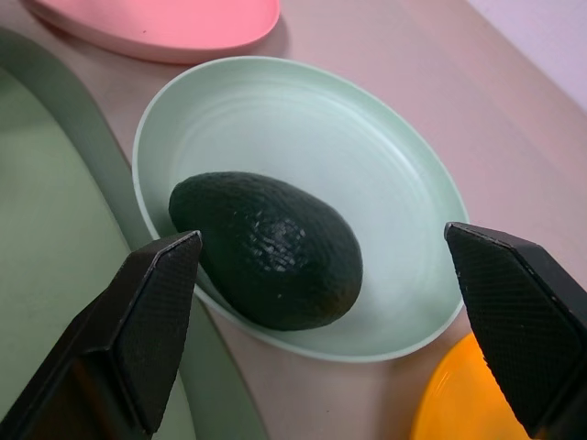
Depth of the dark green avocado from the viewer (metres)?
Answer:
0.128
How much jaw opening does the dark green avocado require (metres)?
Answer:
0.056
